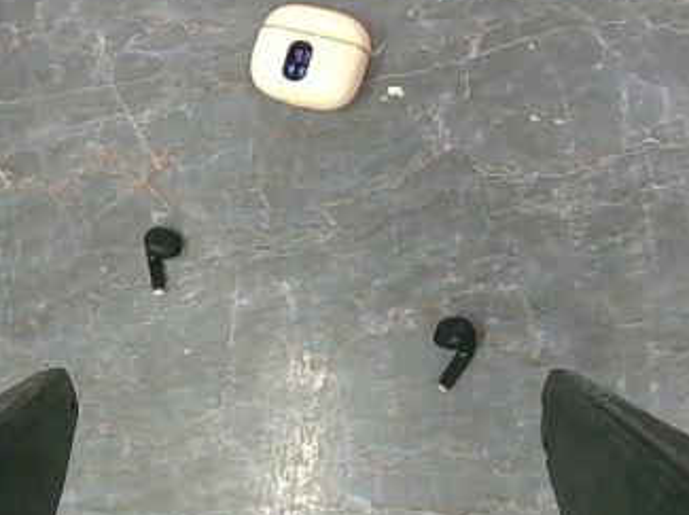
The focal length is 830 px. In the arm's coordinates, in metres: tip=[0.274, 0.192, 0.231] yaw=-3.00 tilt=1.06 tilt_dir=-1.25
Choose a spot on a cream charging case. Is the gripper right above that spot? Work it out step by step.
Cream charging case: pixel (312, 51)
Going straight down, the gripper lands at: (469, 404)
Error right in the image ≈ -0.059 m
Error up in the image ≈ 0.157 m
Image right, in the arm's axes = (cos(yaw), sin(yaw)) = (cos(-3.00), sin(-3.00)) = (-0.990, -0.141)
Image up, in the arm's axes = (-sin(yaw), cos(yaw)) = (0.141, -0.990)
Move = error right × image right + error up × image up = -0.059 × (-0.990, -0.141) + 0.157 × (0.141, -0.990) = (0.081, -0.147) m
New position = tip + move = (0.274, 0.192) + (0.081, -0.147) = (0.355, 0.045) m
Length of the move = √(0.081² + (-0.147)²) = 0.168 m
Lined up (within 0.02 m)? 0.168 ≥ 0.02, so no
